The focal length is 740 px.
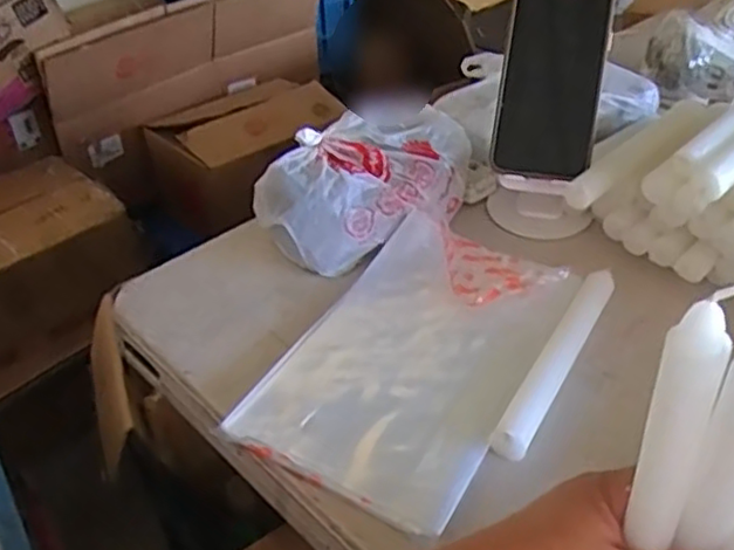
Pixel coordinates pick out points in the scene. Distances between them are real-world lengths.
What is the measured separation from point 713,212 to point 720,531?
0.29 metres

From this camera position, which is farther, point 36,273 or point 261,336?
point 36,273

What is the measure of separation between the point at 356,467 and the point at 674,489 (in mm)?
204

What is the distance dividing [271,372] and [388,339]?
0.282ft

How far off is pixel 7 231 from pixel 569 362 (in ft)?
3.72

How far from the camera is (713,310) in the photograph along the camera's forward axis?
0.25 meters

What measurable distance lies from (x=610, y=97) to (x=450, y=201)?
22.8cm

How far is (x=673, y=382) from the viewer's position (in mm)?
267

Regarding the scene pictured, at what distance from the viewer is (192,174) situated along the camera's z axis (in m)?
1.79

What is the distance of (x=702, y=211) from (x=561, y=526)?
29.8 centimetres

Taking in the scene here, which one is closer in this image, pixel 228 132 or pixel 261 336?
pixel 261 336

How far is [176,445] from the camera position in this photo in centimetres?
81.0

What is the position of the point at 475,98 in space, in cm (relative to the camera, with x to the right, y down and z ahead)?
(11.3, -18.3, 76.2)

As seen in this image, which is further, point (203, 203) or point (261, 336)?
point (203, 203)

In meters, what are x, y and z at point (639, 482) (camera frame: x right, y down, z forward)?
(0.115, 0.088, 0.308)

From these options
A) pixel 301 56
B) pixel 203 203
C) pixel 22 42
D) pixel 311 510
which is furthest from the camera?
pixel 301 56

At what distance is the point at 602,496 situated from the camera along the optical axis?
330mm

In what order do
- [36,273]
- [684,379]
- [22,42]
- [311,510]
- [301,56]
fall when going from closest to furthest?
[684,379] < [311,510] < [36,273] < [22,42] < [301,56]

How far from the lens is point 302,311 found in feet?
1.89

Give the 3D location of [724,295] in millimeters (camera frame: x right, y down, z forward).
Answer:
(122, 7, 247)

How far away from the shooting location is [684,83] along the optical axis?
0.83 m

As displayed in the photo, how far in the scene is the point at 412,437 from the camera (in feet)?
1.52

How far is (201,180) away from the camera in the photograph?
70.80 inches
